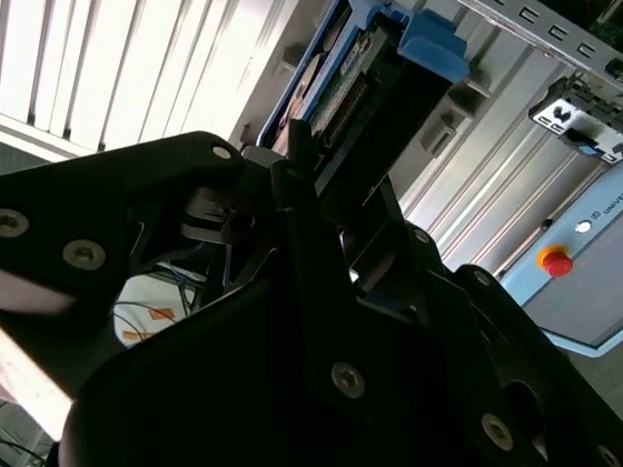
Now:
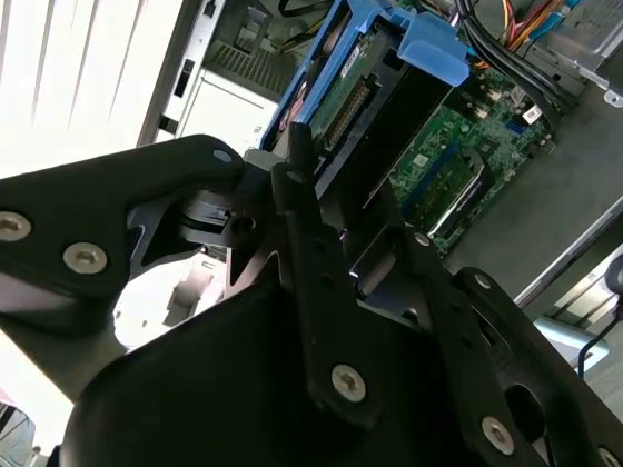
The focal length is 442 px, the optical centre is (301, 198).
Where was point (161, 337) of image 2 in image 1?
on the gripper
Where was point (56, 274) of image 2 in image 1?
on the gripper
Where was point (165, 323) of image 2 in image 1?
hidden
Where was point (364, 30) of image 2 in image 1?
moved
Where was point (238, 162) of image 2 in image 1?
on the gripper
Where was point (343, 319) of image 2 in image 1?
on the gripper
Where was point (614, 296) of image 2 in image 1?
out of view
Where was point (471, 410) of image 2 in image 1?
on the gripper
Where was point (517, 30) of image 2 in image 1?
out of view
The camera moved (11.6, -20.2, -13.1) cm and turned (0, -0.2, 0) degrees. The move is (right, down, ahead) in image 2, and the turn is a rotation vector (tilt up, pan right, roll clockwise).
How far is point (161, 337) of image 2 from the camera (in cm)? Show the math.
In image 1: it moves with the camera, so can't triangulate
Depth by eye ~ 6.8 cm
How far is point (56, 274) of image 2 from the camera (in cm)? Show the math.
In image 1: it moves with the camera, so can't triangulate
Depth by eye ~ 6.4 cm
